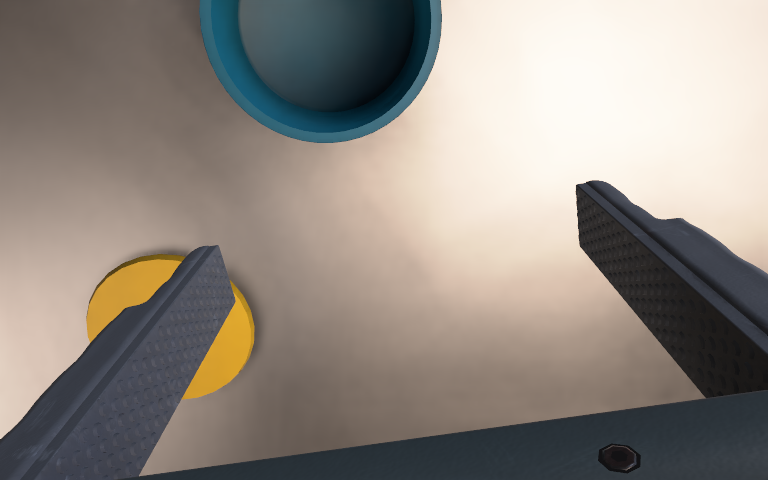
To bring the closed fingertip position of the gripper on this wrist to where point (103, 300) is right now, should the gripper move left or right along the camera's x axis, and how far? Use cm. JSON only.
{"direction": "left", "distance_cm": 19.6}

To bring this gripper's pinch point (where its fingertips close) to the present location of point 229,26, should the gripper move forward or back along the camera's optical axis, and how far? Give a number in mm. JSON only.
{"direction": "forward", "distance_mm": 100}

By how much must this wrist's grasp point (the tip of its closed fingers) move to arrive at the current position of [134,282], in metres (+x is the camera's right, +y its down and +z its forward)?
(-0.173, 0.027, 0.175)

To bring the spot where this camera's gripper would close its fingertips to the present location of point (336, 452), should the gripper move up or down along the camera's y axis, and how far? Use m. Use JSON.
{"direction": "down", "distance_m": 0.027}

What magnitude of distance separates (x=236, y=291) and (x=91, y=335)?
106 millimetres

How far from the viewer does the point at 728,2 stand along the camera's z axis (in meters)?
0.351

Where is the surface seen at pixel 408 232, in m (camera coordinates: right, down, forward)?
(0.017, -0.005, 0.392)

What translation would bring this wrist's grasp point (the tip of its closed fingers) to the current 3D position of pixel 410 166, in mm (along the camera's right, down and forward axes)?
(12, -50, 167)

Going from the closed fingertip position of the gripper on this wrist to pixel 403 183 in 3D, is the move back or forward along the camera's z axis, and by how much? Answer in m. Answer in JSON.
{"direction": "forward", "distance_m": 0.171}

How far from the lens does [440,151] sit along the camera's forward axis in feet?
1.223

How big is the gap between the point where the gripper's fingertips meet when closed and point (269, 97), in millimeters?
160

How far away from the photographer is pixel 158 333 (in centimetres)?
15.4

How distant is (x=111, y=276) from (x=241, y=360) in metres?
0.105

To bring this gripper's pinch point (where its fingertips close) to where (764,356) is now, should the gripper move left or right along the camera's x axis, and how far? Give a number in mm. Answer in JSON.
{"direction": "right", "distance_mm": 60}

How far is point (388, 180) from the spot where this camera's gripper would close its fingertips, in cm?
17.4

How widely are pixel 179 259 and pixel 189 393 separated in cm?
10.6

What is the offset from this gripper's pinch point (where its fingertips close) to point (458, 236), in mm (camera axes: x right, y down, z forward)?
(46, -4, 187)

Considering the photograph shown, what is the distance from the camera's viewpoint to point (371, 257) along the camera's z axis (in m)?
0.396

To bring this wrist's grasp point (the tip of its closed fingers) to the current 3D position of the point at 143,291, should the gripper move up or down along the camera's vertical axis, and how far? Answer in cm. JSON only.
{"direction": "down", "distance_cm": 3.3}

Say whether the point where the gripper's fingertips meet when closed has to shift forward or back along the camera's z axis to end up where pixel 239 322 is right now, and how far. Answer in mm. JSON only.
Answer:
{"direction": "forward", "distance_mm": 191}
